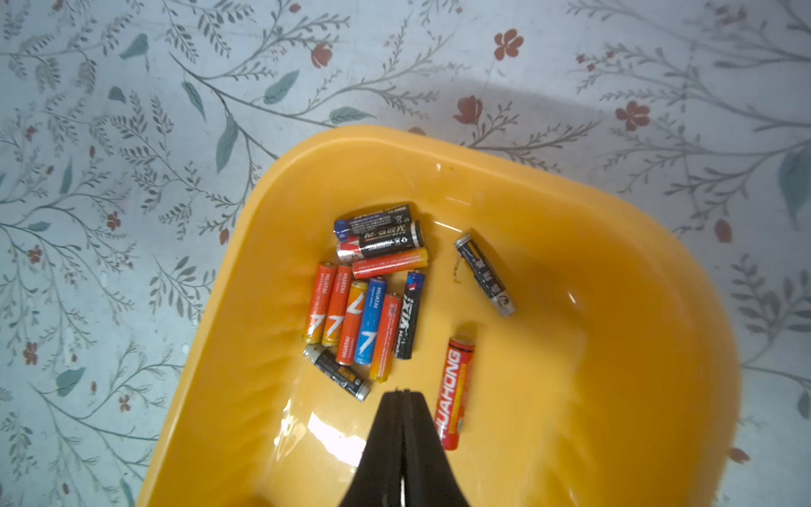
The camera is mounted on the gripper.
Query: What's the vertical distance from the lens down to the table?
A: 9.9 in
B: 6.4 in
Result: B
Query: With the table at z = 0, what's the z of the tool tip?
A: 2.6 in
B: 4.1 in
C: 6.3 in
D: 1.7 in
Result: A
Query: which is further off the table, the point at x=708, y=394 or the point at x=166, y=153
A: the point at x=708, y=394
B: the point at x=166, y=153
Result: A
